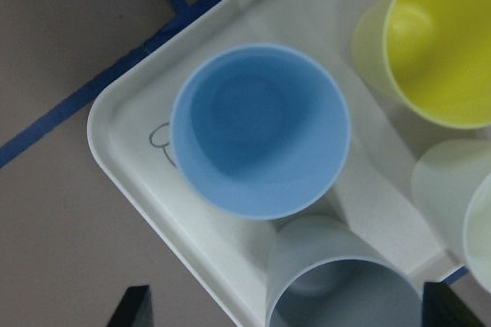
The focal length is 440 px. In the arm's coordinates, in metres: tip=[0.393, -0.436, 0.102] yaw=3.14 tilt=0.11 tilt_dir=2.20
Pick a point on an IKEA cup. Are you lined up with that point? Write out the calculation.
IKEA cup: at (469, 202)
Spot straight below the gripper: (259, 197)
Offset right in the image ≈ 0.089 m
Offset up in the image ≈ 0.019 m
Image right, in the arm's axes = (cos(yaw), sin(yaw)) = (cos(3.14), sin(3.14)) = (-1.000, 0.002)
Image up, in the arm's axes = (-sin(yaw), cos(yaw)) = (-0.002, -1.000)
Move = offset right · image right + offset up · image up = 0.089 · (-1.000, 0.002) + 0.019 · (-0.002, -1.000) = (-0.089, -0.019) m
Target = tip + move = (0.393, -0.436) + (-0.089, -0.019) = (0.304, -0.455) m
Length of the move = √((-0.089)² + (-0.019)²) = 0.091 m
Lined up (within 0.02 m)? 0.091 ≥ 0.02, so no
